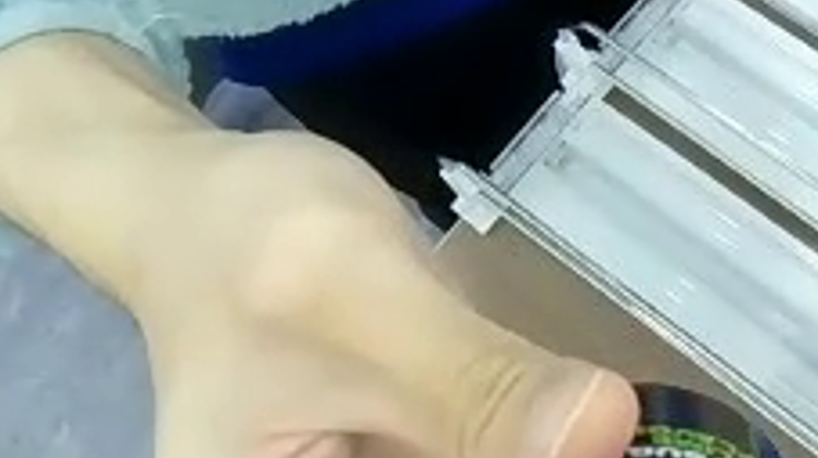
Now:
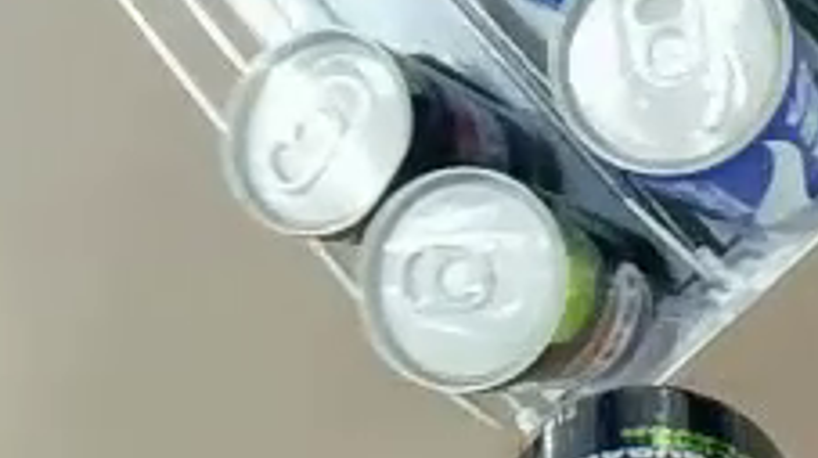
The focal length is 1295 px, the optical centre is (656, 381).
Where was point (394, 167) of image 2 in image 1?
out of view
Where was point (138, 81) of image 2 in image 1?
out of view
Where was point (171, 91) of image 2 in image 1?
out of view
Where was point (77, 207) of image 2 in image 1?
out of view
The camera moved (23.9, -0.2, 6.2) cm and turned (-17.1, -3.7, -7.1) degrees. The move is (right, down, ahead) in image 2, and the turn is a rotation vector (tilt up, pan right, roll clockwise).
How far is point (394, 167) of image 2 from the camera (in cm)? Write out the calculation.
Same point in image 1: out of view, so can't triangulate
Depth by eye ≈ 29.9 cm
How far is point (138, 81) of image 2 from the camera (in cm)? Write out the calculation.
Same point in image 1: out of view, so can't triangulate
Depth by eye ≈ 46.3 cm
